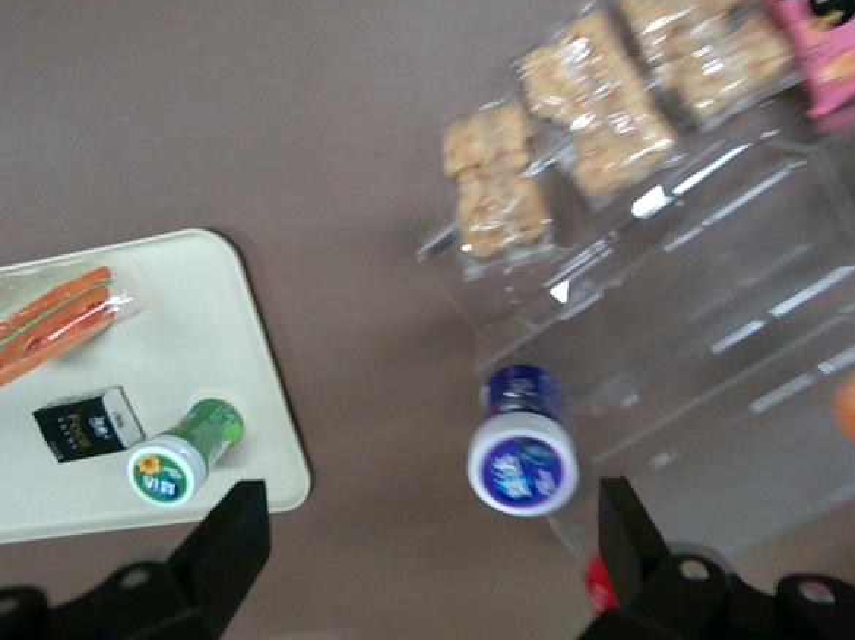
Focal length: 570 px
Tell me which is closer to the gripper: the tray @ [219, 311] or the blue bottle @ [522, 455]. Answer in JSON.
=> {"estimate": "blue bottle"}
